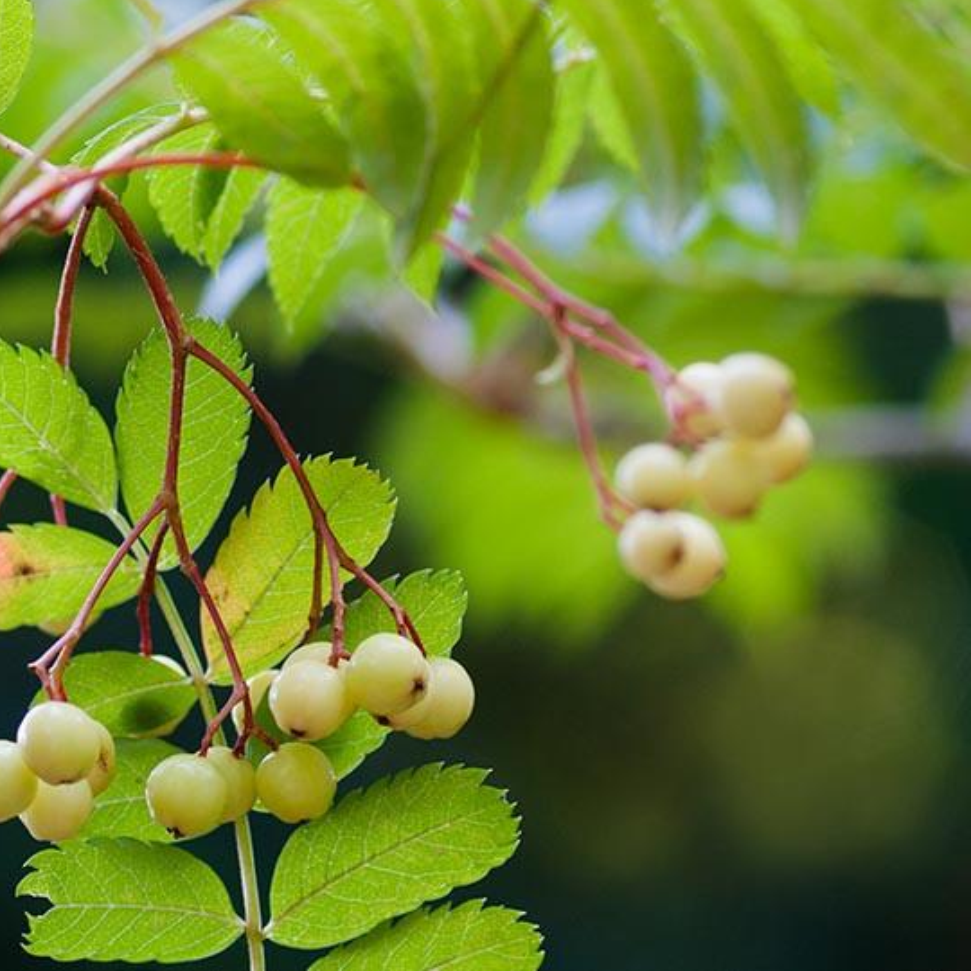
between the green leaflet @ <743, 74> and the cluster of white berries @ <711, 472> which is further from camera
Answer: cluster of white berries
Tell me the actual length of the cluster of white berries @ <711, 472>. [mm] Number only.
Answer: 33
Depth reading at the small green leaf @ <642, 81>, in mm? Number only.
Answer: 274
